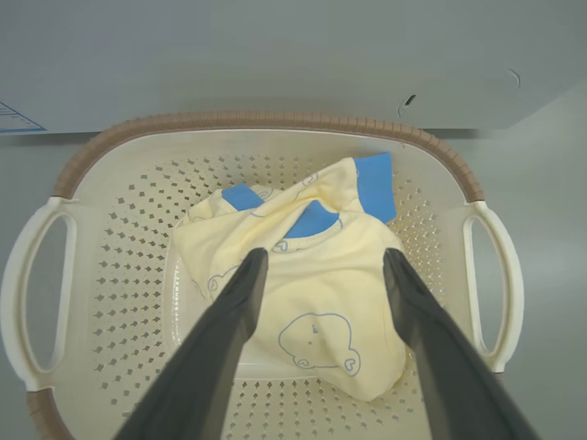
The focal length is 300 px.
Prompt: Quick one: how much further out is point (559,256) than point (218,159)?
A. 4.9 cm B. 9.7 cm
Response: B

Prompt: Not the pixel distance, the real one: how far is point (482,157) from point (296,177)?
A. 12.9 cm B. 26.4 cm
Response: B

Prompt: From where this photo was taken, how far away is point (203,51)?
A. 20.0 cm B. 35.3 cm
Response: A

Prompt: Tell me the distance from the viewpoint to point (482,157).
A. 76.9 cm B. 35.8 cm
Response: B

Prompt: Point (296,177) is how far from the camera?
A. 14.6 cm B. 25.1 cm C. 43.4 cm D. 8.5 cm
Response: B

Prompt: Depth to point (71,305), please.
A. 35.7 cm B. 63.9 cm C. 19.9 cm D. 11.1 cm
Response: C

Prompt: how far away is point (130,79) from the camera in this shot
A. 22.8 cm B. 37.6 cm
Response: A

